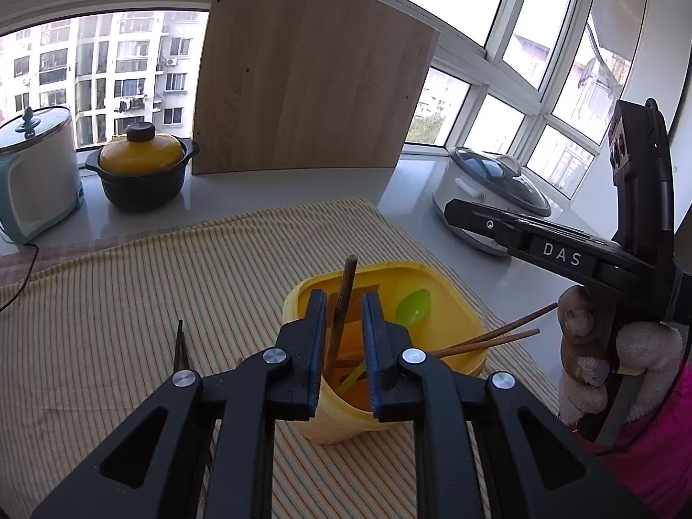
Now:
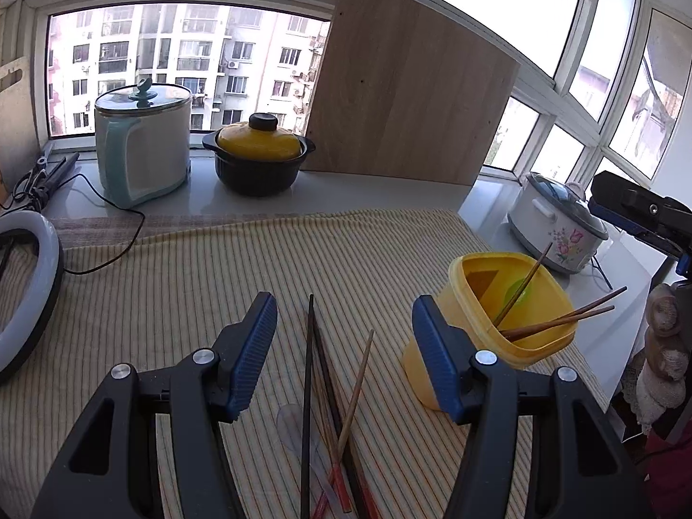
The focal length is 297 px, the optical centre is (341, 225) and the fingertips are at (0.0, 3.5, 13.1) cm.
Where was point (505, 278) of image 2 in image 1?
[393, 292]
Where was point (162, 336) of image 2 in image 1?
[52, 374]
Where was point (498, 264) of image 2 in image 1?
[377, 278]
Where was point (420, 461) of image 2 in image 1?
[306, 500]
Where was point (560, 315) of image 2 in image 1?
[466, 336]
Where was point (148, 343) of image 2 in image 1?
[42, 381]
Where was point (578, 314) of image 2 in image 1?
[485, 340]
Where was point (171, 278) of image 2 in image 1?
[58, 313]
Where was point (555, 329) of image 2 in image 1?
[460, 356]
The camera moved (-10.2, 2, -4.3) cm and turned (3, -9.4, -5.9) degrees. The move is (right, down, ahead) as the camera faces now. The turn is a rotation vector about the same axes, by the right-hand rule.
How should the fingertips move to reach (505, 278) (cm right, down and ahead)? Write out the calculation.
Same point in image 1: (393, 292)
Lens distortion: too large to triangulate
Depth ~ 28.4 cm
Right of the camera ~ 17.9 cm
Down from the camera ~ 5.8 cm
From the fingertips = (right, down, depth) - fingertips = (17.9, 5.8, 28.4) - (0.0, 3.5, 13.1) = (17.9, 2.3, 15.3) cm
Between the fingers? no
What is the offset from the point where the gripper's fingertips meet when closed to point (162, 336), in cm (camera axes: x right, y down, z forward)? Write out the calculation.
Same point in image 1: (52, 374)
Lens distortion: too large to triangulate
Depth ~ 24.1 cm
Right of the camera ~ -18.0 cm
Down from the camera ~ 11.1 cm
From the fingertips = (right, down, depth) - fingertips = (-18.0, 11.1, 24.1) - (0.0, 3.5, 13.1) = (-18.0, 7.6, 11.0) cm
Between the fingers? no
